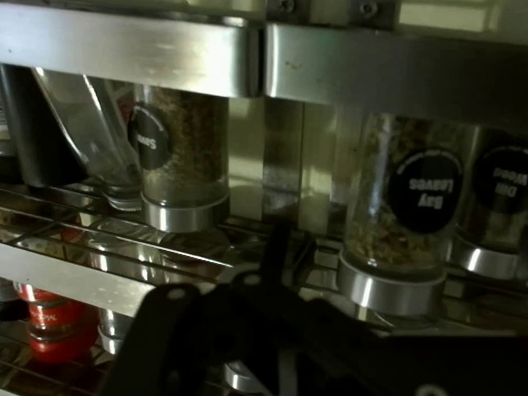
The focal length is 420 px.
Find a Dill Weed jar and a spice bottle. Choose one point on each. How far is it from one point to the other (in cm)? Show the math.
Dill Weed jar: pixel (504, 185), depth: about 17.2 cm
Spice bottle: pixel (408, 208), depth: about 14.9 cm
Offset across the image: about 4.5 cm
Depth offset = 17.2 - 14.9 = 2.3 cm
Total distance = sqrt(offset across the image^2 + depth offset^2) = sqrt(4.5^2 + 2.3^2) = 5.1 cm
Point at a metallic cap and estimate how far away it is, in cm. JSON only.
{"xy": [393, 285], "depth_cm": 15.3}
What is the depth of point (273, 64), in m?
0.146
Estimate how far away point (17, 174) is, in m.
0.264
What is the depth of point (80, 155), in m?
0.235
